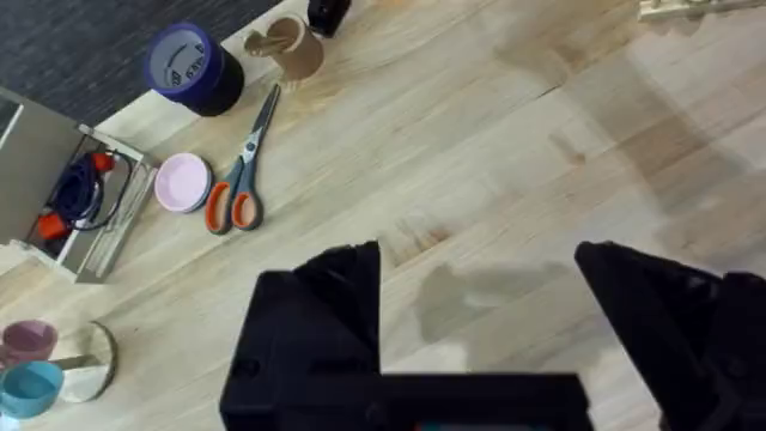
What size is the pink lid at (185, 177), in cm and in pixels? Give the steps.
Actual size ≈ 7.8 cm
Endpoints: (170, 209), (197, 156)
Size in the image = √((197 - 170)² + (209 - 156)²) = 59 px
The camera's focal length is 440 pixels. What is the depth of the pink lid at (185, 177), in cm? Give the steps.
Distance from the camera = focal length × actual size / size in the image = 440 × 7.8 / 59 = 58.2 cm
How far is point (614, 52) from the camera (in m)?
0.478
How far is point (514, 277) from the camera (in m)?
0.460
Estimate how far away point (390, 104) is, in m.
0.535
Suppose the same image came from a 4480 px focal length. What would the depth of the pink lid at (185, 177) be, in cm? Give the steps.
Distance from the camera = focal length × actual size / size in the image = 4480 × 7.8 / 59 = 592.3 cm
